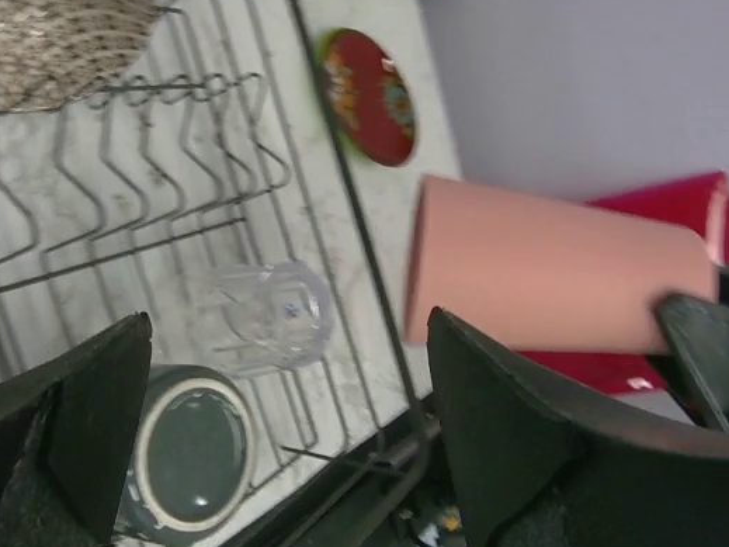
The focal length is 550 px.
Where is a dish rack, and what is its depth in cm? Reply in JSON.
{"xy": [80, 210], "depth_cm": 36.2}
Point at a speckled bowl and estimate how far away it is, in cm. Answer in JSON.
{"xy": [40, 11], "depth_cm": 26.4}
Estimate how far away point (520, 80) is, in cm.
76.5
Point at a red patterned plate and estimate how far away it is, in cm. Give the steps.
Location: (367, 93)
Edges: (341, 29), (396, 165)
Size in the image = sqrt((396 - 341)**2 + (165 - 29)**2) = 147 px
Actual size ~ 15.8 cm
Distance from the camera = focal length * actual size / size in the image = 550 * 15.8 / 147 = 59.1 cm
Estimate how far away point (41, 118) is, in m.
0.354
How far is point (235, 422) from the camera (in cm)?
28.4
